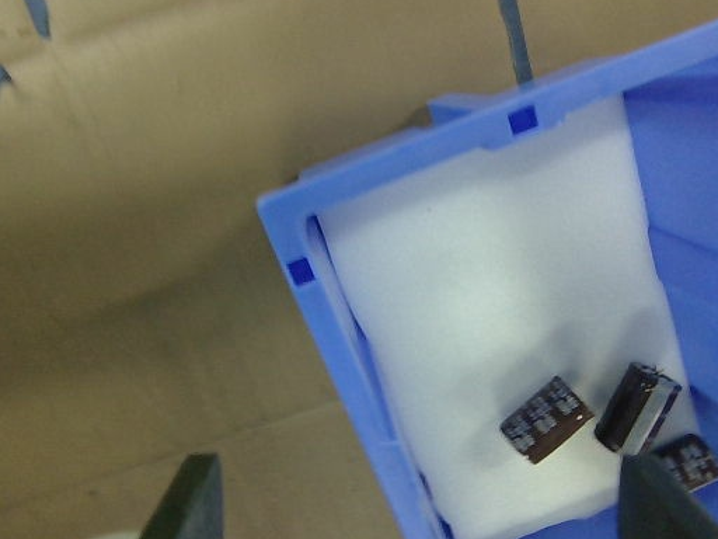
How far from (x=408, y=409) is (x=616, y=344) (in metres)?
0.143

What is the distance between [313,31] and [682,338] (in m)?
0.304

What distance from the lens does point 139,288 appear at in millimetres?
404

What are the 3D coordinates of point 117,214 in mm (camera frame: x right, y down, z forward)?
(-147, -34, 393)

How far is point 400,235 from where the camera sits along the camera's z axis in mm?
399

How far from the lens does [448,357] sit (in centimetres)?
42.2

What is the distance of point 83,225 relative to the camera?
0.393 metres

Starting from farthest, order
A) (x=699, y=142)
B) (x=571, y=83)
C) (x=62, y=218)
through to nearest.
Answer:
(x=62, y=218), (x=699, y=142), (x=571, y=83)

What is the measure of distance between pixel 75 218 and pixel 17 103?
73mm

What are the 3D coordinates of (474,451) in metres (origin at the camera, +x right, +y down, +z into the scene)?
(0.078, 0.123, 0.441)

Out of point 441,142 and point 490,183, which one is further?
point 490,183

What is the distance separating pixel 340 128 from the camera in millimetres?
389

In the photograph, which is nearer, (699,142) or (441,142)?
(441,142)

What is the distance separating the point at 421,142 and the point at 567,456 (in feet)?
0.930

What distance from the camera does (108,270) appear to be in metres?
0.400

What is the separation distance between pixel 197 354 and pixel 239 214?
0.314ft

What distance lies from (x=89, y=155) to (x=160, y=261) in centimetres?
7.6

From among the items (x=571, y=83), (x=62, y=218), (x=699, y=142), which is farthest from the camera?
(x=62, y=218)

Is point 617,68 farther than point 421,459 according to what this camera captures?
No

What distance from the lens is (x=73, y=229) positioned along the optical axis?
1.289 ft

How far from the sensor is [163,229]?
1.302 ft

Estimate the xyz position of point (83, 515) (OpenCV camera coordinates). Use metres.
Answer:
(-0.186, 0.166, 0.437)

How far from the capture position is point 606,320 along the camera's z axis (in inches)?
16.75
